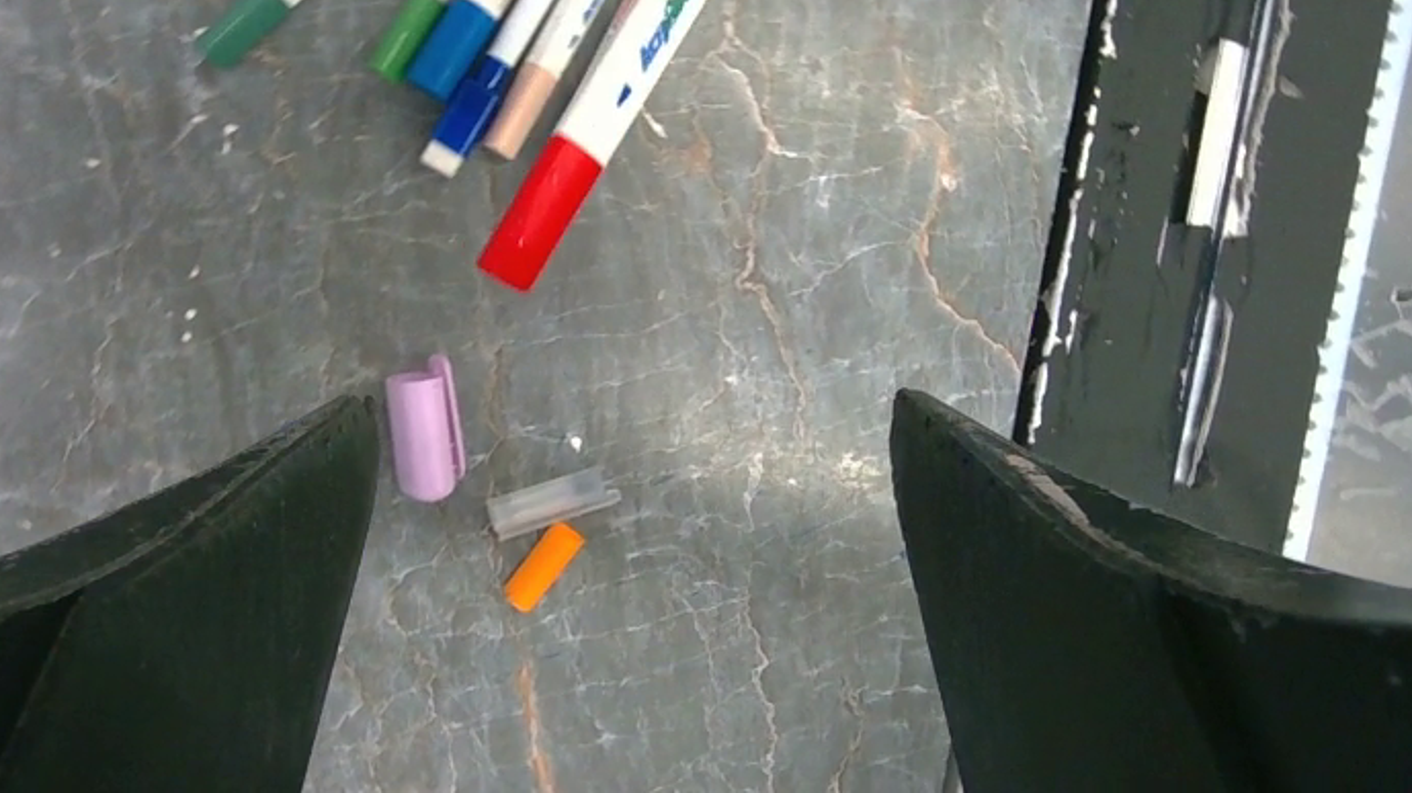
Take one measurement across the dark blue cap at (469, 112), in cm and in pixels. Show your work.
Real span ~ 3.2 cm
Edge pixels: (450, 148), (499, 60)
Apparent span = sqrt((499 - 450)**2 + (148 - 60)**2) = 101 px
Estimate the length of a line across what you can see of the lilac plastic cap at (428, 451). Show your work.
Real span ~ 4.1 cm
Edge pixels: (417, 372), (435, 500)
Apparent span = sqrt((435 - 417)**2 + (500 - 372)**2) = 129 px
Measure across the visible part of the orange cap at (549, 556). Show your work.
Real span ~ 3.2 cm
Edge pixels: (512, 605), (571, 529)
Apparent span = sqrt((571 - 512)**2 + (605 - 529)**2) = 96 px
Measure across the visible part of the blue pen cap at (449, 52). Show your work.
Real span ~ 3.1 cm
Edge pixels: (424, 91), (479, 7)
Apparent span = sqrt((479 - 424)**2 + (91 - 7)**2) = 100 px
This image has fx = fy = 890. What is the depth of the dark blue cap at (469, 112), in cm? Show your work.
Distance from the camera = focal length * real span / apparent span = 890 * 3.2 / 101 = 28.2 cm
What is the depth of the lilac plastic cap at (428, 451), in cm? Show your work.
Distance from the camera = focal length * real span / apparent span = 890 * 4.1 / 129 = 28.3 cm
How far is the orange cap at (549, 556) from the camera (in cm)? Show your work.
Distance from the camera = focal length * real span / apparent span = 890 * 3.2 / 96 = 29.7 cm
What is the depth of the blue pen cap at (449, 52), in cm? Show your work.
Distance from the camera = focal length * real span / apparent span = 890 * 3.1 / 100 = 27.6 cm
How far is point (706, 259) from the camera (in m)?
0.306
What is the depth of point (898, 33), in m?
0.310
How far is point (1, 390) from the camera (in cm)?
27.8
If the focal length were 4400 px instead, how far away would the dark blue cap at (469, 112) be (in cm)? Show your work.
Distance from the camera = focal length * real span / apparent span = 4400 * 3.2 / 101 = 139.4 cm
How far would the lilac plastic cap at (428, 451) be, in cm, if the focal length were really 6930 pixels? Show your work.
Distance from the camera = focal length * real span / apparent span = 6930 * 4.1 / 129 = 220.3 cm
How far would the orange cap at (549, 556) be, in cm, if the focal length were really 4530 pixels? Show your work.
Distance from the camera = focal length * real span / apparent span = 4530 * 3.2 / 96 = 151.0 cm
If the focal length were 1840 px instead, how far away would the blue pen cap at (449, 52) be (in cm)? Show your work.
Distance from the camera = focal length * real span / apparent span = 1840 * 3.1 / 100 = 57.0 cm
